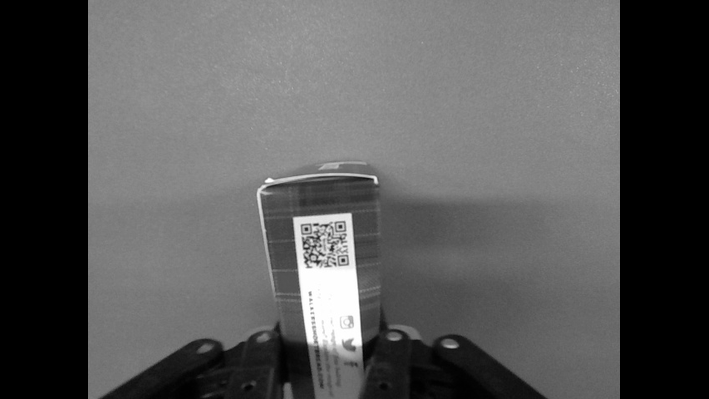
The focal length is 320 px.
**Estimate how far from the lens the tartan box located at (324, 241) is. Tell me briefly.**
Close to 108 millimetres.

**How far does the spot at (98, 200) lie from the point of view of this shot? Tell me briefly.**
It's 204 millimetres away.

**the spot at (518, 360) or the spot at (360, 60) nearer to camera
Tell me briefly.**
The spot at (360, 60), it seems.

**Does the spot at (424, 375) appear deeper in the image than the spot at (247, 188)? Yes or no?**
no

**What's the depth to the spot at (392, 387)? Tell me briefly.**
That's 83 millimetres.

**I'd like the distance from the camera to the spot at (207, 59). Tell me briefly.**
Depth: 189 millimetres.

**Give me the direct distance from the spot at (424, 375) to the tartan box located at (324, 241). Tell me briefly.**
54 millimetres

